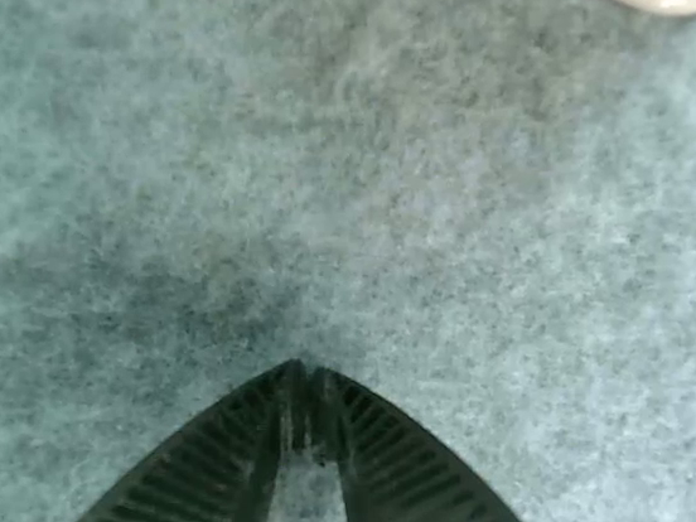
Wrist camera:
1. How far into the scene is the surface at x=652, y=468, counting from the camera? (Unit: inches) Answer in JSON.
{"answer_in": 5.7}
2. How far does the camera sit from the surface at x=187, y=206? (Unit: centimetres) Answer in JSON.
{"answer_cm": 13.9}
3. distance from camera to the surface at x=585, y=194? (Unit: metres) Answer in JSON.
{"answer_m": 0.144}
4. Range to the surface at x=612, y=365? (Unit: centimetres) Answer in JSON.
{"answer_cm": 14.5}
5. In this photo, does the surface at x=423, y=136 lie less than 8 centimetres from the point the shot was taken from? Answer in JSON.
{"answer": false}
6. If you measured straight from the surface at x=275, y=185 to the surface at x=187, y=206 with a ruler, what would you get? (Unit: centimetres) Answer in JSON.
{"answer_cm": 2.2}
